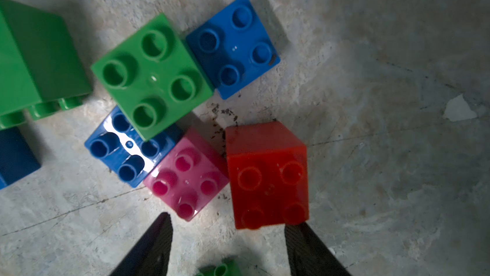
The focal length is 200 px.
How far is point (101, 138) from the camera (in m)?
0.086
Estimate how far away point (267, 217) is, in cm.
7.7
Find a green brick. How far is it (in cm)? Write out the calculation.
Location: (150, 73)
Endpoints: (117, 104), (189, 52)
Apparent span = sqrt((189 - 117)^2 + (104 - 52)^2) = 89 px
True span ≈ 3.0 cm
Depth = focal length * true span / apparent span = 200 * 3.0 / 89 = 6.7 cm
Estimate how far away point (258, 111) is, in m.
0.111
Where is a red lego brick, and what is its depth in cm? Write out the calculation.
Location: (266, 152)
Endpoints: (230, 179), (306, 170)
Apparent span = sqrt((306 - 230)^2 + (179 - 170)^2) = 77 px
True span ≈ 2.9 cm
Depth = focal length * true span / apparent span = 200 * 2.9 / 77 = 7.5 cm
